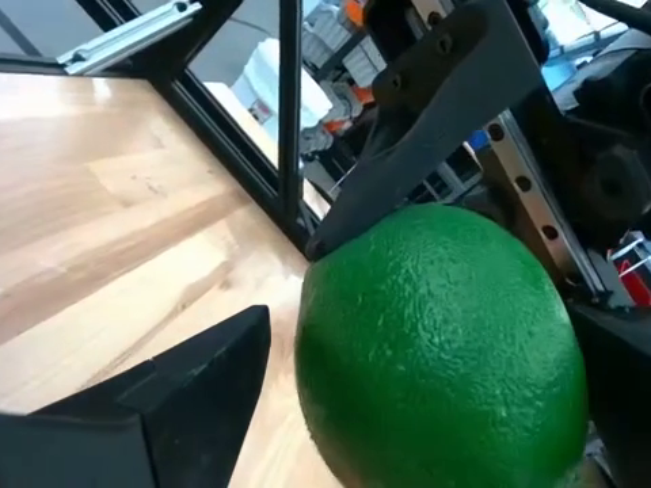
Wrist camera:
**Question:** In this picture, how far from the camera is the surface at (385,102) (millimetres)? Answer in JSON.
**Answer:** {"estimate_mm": 151}

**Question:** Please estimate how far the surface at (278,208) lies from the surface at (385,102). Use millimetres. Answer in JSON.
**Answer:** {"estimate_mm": 392}

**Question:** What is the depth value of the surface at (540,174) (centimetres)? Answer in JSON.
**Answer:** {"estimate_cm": 14.0}

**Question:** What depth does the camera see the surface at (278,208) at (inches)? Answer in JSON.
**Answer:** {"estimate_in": 21.1}

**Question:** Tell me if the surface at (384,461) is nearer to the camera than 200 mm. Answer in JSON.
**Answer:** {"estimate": true}

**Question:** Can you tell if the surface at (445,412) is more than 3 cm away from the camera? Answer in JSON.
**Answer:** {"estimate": true}

